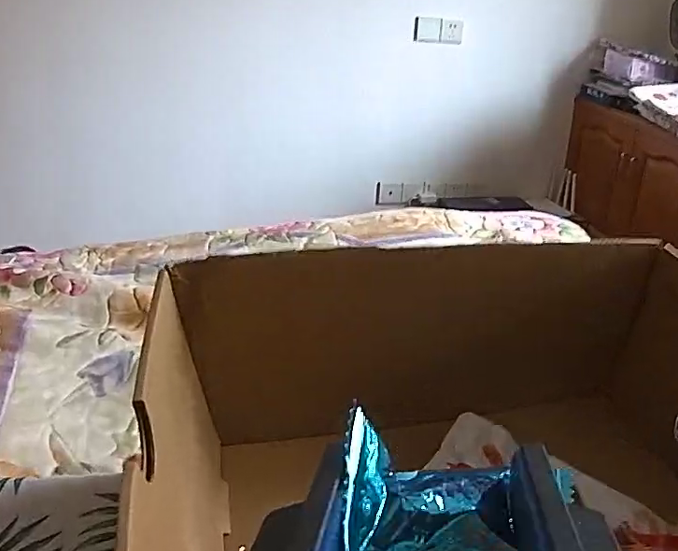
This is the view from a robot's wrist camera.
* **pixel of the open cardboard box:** x=406, y=338
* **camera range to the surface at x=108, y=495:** 30 cm
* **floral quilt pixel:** x=70, y=301
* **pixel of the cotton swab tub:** no cotton swab tub visible
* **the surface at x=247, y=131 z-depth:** 187 cm
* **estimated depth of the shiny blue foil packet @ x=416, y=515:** 11 cm
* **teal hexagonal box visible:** nope
